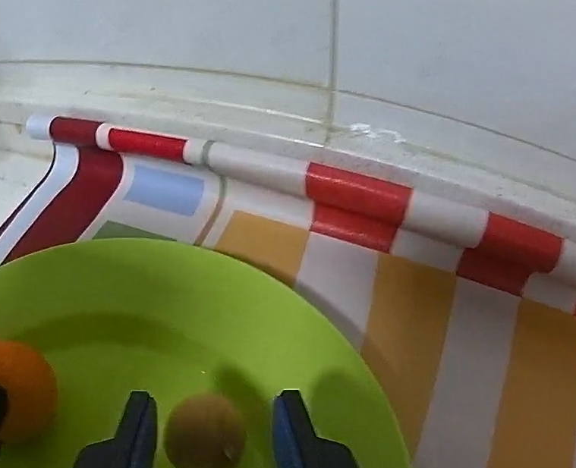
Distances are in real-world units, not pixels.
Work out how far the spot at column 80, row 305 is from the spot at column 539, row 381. Approximately 0.191 m.
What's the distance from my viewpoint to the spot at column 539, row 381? About 0.167 m.
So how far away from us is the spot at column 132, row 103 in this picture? Around 0.212 m.
